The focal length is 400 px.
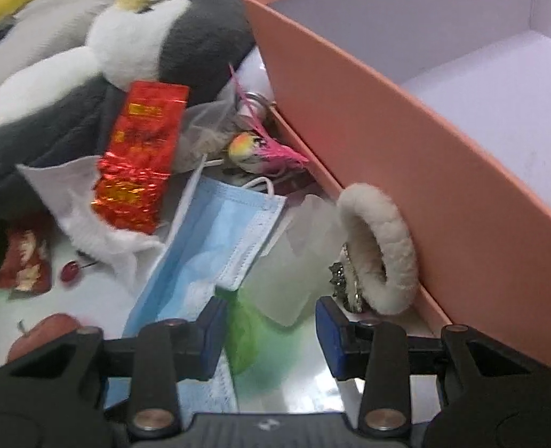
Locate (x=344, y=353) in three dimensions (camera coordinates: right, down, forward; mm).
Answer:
(17, 32, 94)

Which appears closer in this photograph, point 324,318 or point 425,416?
point 324,318

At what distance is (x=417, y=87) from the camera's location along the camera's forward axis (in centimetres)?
29.7

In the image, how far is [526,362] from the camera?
68 millimetres

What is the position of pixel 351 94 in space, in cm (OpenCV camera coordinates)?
(3.0, -5.0, 14.7)

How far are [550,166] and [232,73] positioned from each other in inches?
9.54

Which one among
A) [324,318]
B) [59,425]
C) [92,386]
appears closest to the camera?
[59,425]

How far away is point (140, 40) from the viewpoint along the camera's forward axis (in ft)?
0.853

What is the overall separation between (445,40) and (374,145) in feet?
0.705

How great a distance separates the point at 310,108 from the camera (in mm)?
202

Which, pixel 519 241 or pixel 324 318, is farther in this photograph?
pixel 324 318

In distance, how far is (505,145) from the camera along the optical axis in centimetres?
24.0

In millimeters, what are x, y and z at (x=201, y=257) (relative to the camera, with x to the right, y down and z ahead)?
(-45, 21, 241)

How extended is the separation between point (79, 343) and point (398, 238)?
0.122 metres

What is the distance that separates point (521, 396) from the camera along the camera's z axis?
0.184 feet

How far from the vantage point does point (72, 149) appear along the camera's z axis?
25.9 centimetres

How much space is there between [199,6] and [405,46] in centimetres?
16.6

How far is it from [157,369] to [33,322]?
0.235 meters

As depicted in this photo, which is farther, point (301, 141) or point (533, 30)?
point (533, 30)

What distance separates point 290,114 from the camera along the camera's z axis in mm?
248

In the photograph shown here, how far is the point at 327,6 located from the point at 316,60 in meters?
0.103

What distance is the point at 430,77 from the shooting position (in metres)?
0.301

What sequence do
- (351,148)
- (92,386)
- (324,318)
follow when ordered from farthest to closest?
(351,148), (324,318), (92,386)
